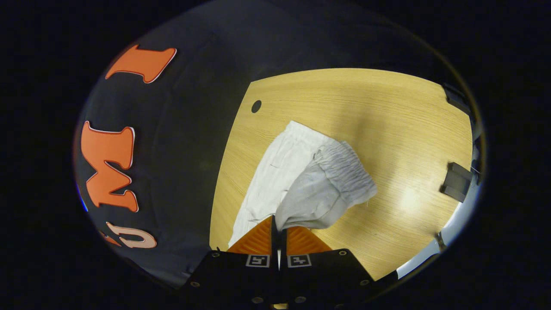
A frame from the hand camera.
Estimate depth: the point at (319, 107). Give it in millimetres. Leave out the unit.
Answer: 279
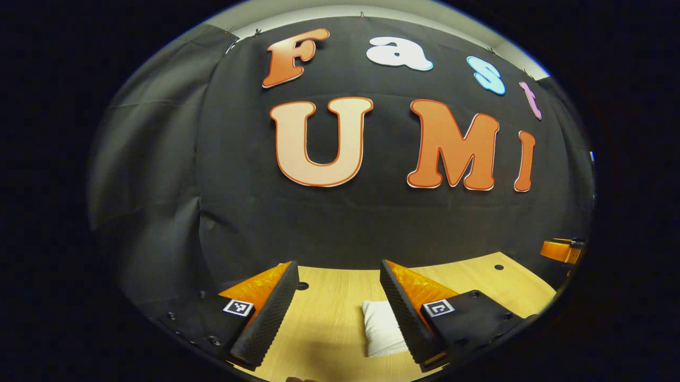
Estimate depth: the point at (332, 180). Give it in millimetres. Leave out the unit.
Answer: 448
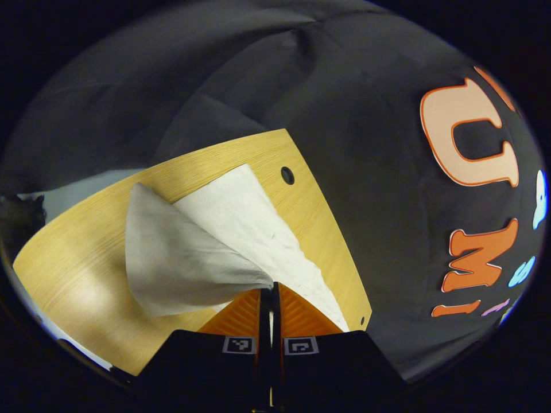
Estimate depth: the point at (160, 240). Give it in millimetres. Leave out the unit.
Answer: 204
